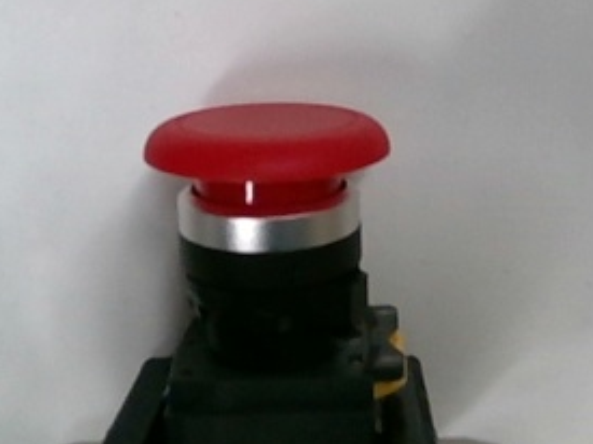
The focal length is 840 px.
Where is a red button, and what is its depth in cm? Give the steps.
Position in the image: (255, 158)
Edge pixels: (147, 159), (378, 159)
Apparent span = 378 − 147 = 231 px
True span ≈ 3.7 cm
Depth = focal length × true span ÷ apparent span = 840 × 3.7 ÷ 231 = 13.5 cm
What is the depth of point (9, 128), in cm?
16.1
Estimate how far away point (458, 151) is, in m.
0.167
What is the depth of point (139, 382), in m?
0.147
